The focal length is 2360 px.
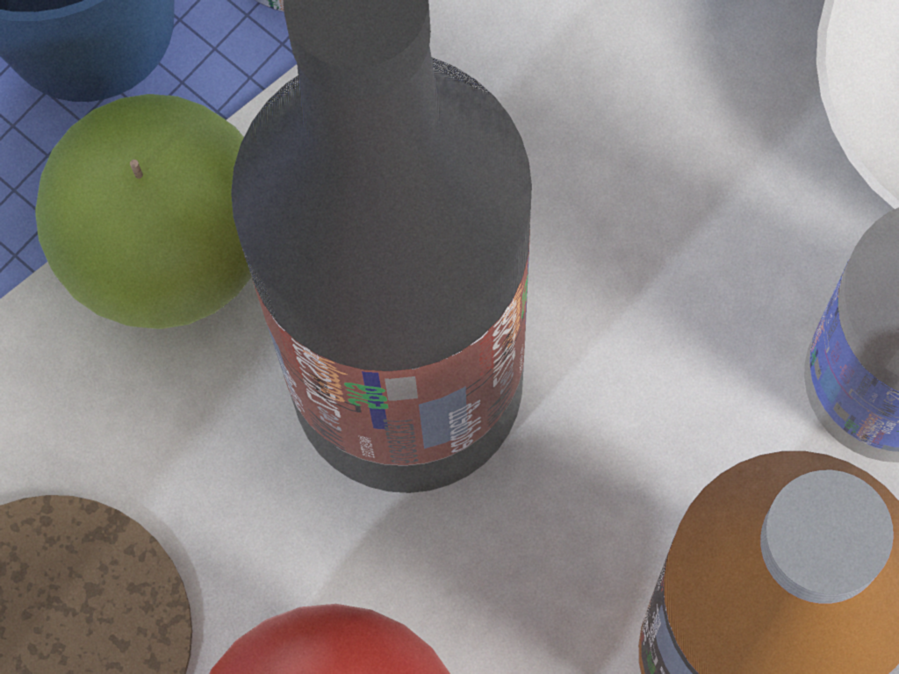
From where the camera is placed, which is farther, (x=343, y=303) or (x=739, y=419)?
(x=739, y=419)

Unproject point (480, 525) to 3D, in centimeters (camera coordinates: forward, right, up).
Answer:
(76.0, 1.0, -6.1)

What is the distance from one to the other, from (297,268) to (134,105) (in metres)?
0.182

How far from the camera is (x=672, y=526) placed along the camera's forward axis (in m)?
0.758

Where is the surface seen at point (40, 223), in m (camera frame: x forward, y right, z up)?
(0.739, -0.128, 0.036)

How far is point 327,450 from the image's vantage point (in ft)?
2.443

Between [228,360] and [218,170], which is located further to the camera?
[228,360]

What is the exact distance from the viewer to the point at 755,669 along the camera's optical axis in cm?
60.0

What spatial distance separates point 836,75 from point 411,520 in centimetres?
20.2

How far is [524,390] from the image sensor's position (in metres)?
0.772

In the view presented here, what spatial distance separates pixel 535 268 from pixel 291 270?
217 millimetres

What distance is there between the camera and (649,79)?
0.801 metres

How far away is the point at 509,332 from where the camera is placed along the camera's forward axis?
64.9 cm

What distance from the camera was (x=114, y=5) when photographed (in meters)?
0.719

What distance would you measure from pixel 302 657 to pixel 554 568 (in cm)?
11.1

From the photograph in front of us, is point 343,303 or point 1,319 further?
point 1,319

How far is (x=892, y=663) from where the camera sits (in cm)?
60.6

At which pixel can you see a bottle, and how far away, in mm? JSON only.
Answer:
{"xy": [780, 574], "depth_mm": 561}
